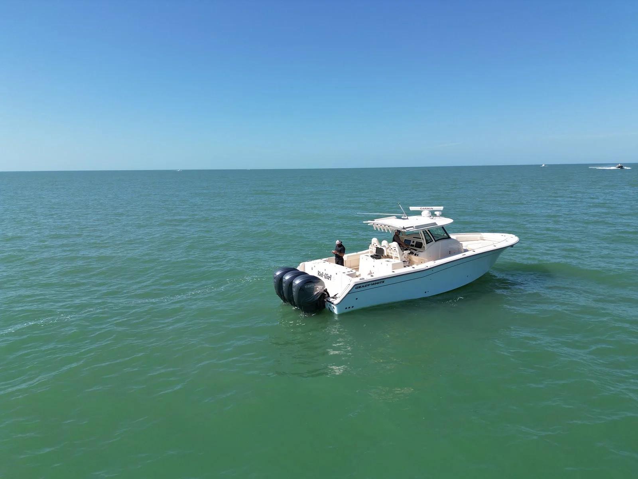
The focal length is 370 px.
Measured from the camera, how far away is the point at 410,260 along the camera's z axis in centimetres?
1450

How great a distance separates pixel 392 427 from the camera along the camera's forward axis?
24.2ft

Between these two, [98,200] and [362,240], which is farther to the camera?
[98,200]

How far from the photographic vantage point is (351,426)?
7418 mm

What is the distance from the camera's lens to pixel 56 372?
960 centimetres

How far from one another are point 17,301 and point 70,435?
31.8ft

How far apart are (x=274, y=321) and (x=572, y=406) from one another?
8.34 metres

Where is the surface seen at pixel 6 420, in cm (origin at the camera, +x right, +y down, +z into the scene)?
(-670, 388, 782)

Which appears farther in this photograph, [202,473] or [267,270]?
[267,270]

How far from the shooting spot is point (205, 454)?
6820mm

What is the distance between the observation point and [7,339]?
1130 cm

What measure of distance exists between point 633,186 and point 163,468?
240ft

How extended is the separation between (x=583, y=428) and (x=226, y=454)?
22.8ft

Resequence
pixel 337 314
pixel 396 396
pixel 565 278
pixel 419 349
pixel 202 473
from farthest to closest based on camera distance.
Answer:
pixel 565 278 → pixel 337 314 → pixel 419 349 → pixel 396 396 → pixel 202 473

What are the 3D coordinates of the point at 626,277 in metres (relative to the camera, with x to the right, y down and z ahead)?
(12.84, 1.59, 15.27)

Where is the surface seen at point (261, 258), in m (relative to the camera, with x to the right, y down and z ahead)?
(-3.14, 1.02, 20.05)

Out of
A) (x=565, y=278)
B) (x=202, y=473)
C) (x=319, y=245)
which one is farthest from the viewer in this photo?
(x=319, y=245)

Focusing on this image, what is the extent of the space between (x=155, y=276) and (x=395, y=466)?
563 inches

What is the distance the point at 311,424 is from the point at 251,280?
31.4 ft

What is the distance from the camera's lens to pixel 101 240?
2500 centimetres

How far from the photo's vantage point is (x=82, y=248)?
22.9 metres

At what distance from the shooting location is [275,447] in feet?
22.8

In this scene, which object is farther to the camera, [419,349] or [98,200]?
[98,200]
